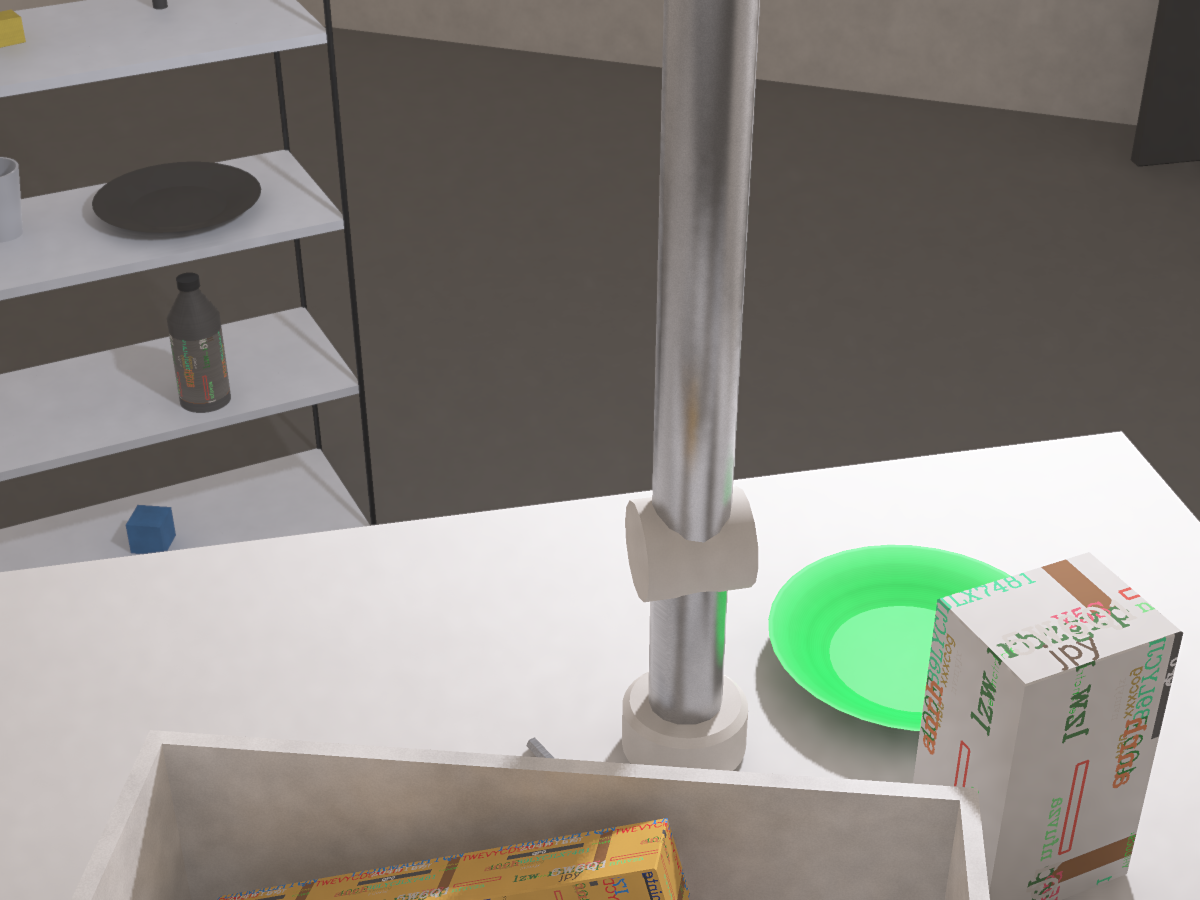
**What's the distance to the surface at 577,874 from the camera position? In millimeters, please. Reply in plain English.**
The scene depth at the surface at 577,874 is 749 millimeters.

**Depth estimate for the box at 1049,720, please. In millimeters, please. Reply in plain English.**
Relative to the camera, the box at 1049,720 sits at a depth of 797 millimeters.

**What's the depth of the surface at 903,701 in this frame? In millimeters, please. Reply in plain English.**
Along the camera's viewing axis, the surface at 903,701 is 1001 millimeters out.

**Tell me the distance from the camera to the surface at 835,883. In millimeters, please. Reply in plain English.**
Judging by eye, the surface at 835,883 is 810 millimeters from the camera.

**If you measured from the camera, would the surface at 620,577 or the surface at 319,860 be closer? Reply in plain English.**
In the depth comparison of the surface at 620,577 and the surface at 319,860, the closer one is the surface at 319,860.

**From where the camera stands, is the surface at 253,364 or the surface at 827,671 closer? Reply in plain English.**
Looking at the surface at 253,364 and the surface at 827,671, the camera sits closer to the surface at 827,671.

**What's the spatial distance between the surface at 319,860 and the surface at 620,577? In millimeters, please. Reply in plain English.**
Measured point to point, the surface at 319,860 and the surface at 620,577 are 327 millimeters apart.

